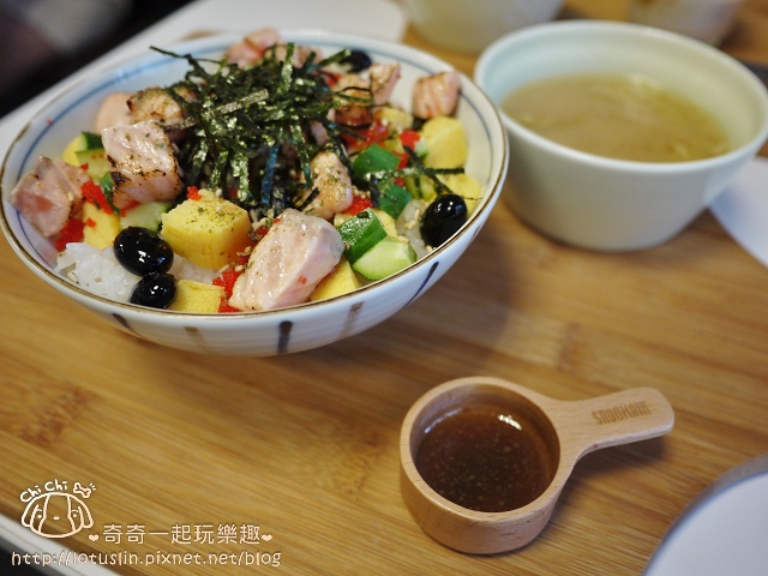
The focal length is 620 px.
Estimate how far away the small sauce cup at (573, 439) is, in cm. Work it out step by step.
Edges: (407, 411), (671, 430)
Actual size ≈ 9.8 cm
Apparent size = √((671 - 407)² + (430 - 411)²) = 265 px
Distance = focal length × actual size / apparent size = 620 × 9.8 / 265 = 22.9 cm
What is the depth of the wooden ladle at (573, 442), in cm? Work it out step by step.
Edges: (404, 416), (668, 432)
Actual size ≈ 9.8 cm
Apparent size = √((668 - 404)² + (432 - 416)²) = 264 px
Distance = focal length × actual size / apparent size = 620 × 9.8 / 264 = 23.0 cm
